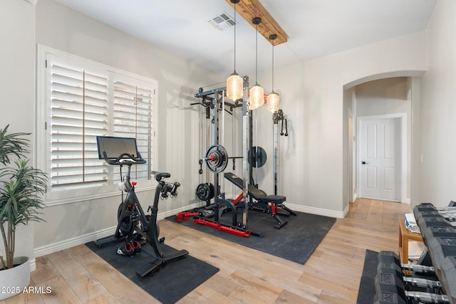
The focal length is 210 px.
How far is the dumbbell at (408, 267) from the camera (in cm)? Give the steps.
Endpoints: (378, 253), (433, 273)
Physical size ≈ 34.6 cm
Size in pixels = sqrt((433 - 378)^2 + (273 - 253)^2) = 59 px
Distance = focal length * physical size / size in pixels = 210 * 34.6 / 59 = 123.2 cm
